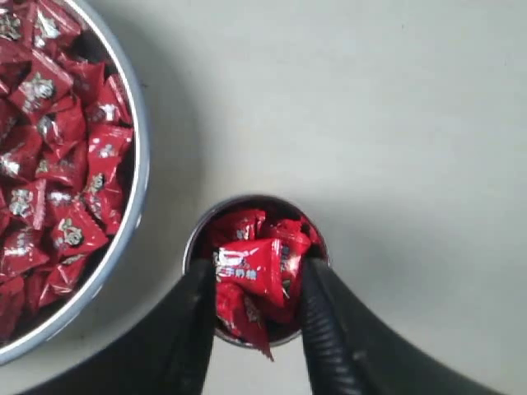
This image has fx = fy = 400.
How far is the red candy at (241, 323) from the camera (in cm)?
16.5
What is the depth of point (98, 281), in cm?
21.4
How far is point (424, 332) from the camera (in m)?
0.256
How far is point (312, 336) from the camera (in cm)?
10.2
